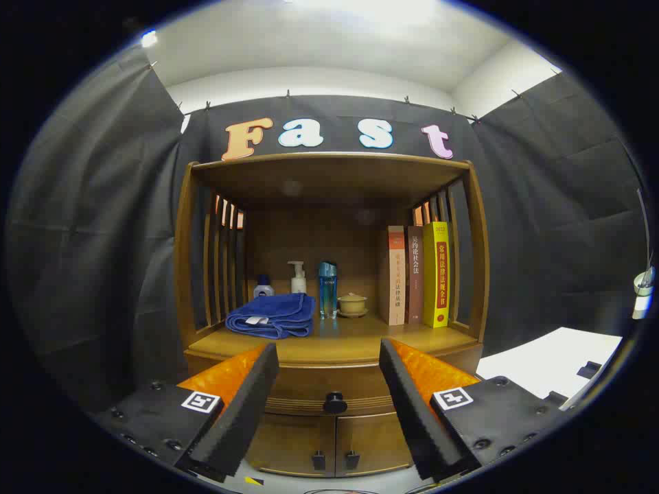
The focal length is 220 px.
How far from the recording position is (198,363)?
0.32m

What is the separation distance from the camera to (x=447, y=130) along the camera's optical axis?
4.173 ft

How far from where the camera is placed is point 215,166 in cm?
39.6

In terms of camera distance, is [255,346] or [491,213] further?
[491,213]

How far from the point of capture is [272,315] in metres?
0.48

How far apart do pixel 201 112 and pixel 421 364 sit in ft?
6.41

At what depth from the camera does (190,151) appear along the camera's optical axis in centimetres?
114.6

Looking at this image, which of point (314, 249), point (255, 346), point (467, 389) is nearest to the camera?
point (467, 389)

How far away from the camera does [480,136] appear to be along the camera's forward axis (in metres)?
1.25

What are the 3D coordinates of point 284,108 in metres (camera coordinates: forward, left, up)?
(1.244, 0.302, 1.097)

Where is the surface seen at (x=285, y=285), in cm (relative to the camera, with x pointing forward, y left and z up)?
(73.7, 14.7, -14.6)

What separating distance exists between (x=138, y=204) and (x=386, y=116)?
163.5cm

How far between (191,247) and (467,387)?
47.6 centimetres

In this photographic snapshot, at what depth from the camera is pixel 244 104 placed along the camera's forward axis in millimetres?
1231

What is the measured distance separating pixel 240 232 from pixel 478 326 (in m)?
0.74

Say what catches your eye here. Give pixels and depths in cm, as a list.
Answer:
- countertop (354, 343): 42.6 cm
- dark round knob (333, 402): 28.4 cm
- small bottle (263, 287): 69.0 cm
- small lidded cup (352, 304): 64.1 cm
- folded blue towel (273, 315): 48.0 cm
- pump bottle (298, 278): 70.4 cm

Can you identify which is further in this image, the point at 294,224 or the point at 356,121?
the point at 356,121

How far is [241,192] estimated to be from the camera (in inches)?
21.99
